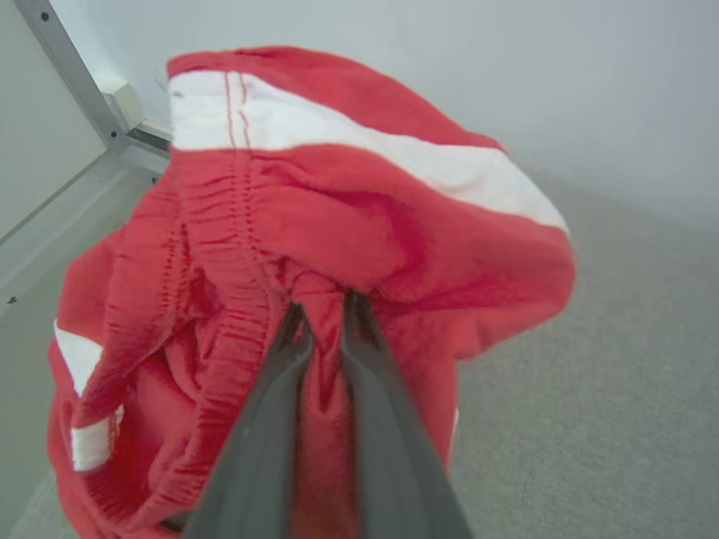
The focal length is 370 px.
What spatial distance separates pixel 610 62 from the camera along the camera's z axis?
386mm

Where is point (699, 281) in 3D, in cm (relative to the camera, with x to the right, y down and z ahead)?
(26.5, 0.9, 30.0)

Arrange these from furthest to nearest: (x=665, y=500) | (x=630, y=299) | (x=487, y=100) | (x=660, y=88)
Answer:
(x=487, y=100) > (x=660, y=88) > (x=630, y=299) > (x=665, y=500)

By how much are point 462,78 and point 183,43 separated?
0.44m

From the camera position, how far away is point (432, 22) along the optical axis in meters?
0.42

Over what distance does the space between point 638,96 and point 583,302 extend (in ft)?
0.87

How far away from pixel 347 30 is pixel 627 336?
0.44 m

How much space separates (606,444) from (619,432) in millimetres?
13

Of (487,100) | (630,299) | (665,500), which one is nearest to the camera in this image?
(665,500)

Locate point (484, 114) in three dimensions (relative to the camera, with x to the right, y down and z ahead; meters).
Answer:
(0.152, -0.189, 0.468)

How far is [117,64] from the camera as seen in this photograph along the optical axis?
65.9cm

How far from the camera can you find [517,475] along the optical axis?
7.97 inches

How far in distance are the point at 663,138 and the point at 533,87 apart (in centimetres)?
14.6

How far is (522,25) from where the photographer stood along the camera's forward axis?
391 millimetres

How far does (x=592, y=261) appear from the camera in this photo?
11.82 inches

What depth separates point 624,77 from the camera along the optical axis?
38.9 cm

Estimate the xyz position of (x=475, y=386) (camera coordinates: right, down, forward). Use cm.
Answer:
(7.1, 7.3, 23.0)

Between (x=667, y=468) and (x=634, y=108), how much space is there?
14.12 inches

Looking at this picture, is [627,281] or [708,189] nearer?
[627,281]

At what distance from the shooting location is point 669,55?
36.2 centimetres

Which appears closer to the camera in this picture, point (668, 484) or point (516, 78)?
point (668, 484)

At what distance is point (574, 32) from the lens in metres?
0.38

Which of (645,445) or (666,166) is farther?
(666,166)
